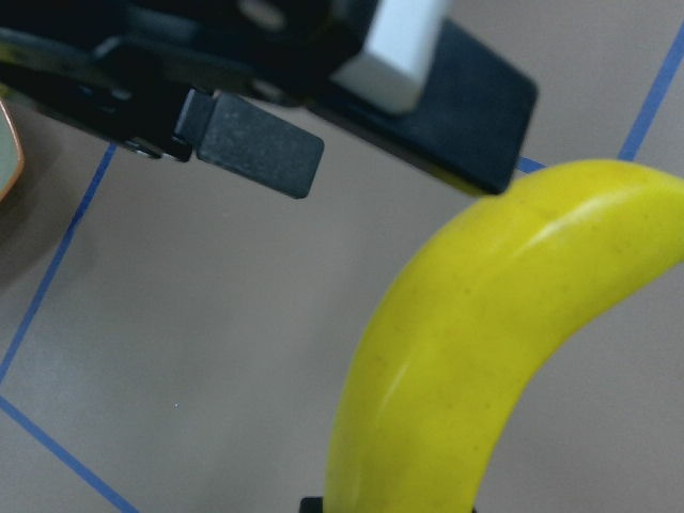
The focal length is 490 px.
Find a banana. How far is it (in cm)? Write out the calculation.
Position in the image: (540, 257)
Edges: (407, 265), (535, 372)
Span in the image = sqrt((535 - 407)^2 + (372 - 265)^2) = 167 px
Actual span ≈ 3.7 cm
Depth = focal length * actual span / span in the image = 490 * 3.7 / 167 = 10.9 cm
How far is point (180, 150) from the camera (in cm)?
16.8
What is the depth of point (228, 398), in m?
0.407
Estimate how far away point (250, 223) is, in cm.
41.7
